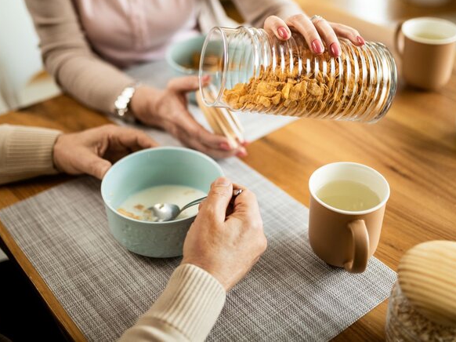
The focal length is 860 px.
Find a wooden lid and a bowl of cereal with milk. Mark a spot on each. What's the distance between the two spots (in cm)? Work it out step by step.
Wooden lid: at (451, 283), depth: about 74.5 cm
Bowl of cereal with milk: at (151, 190), depth: about 102.0 cm
Offset across the image: about 28.5 cm
Depth offset = 102.0 - 74.5 = 27.5 cm
Straight-line distance = sqrt(offset across the image^2 + depth offset^2) = sqrt(28.5^2 + 27.5^2) = 39.6 cm
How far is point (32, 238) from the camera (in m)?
0.965
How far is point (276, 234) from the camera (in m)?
0.952
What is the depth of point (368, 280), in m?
0.889
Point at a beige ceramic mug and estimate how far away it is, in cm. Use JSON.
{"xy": [346, 224], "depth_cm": 85.6}
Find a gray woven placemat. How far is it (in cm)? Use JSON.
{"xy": [139, 281], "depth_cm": 90.1}
